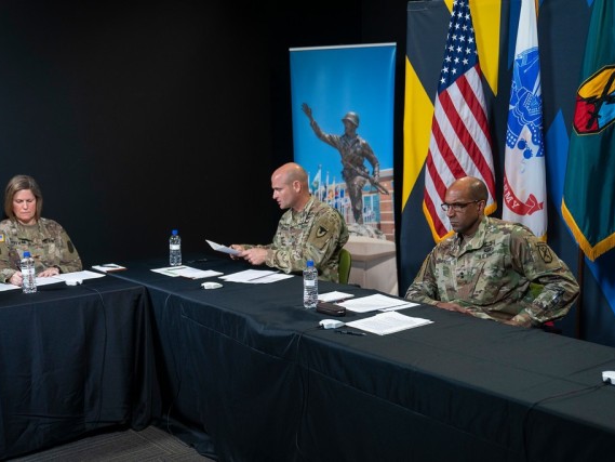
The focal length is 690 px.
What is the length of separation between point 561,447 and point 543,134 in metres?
3.00

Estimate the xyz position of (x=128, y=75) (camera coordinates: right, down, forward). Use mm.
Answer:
(-1288, -1118, 4972)

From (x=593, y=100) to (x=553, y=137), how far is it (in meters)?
0.55

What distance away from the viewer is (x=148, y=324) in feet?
11.6

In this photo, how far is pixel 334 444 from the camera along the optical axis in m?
2.34

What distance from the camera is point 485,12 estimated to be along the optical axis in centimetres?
465

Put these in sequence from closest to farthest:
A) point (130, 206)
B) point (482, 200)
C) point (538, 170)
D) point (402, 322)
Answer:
1. point (402, 322)
2. point (482, 200)
3. point (538, 170)
4. point (130, 206)

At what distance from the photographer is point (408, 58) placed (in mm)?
5044

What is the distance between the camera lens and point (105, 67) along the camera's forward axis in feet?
15.9

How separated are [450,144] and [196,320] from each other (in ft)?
7.42

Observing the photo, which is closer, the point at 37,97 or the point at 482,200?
the point at 482,200

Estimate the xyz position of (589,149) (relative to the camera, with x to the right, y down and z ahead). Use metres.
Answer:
(1.57, -0.45, 3.87)

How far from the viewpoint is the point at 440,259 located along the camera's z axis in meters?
3.34

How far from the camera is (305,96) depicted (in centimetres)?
543

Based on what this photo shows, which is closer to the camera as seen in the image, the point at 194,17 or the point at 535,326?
the point at 535,326

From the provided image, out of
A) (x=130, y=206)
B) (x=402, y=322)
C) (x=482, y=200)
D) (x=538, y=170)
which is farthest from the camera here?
(x=130, y=206)

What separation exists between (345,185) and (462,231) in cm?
217

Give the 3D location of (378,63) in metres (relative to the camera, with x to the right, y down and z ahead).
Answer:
(0.54, -1.27, 5.28)

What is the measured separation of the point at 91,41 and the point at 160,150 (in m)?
0.91

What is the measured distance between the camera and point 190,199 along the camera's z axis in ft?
17.7

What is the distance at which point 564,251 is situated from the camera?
4.40m

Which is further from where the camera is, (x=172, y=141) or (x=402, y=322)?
(x=172, y=141)

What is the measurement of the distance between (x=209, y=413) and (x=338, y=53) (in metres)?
3.23
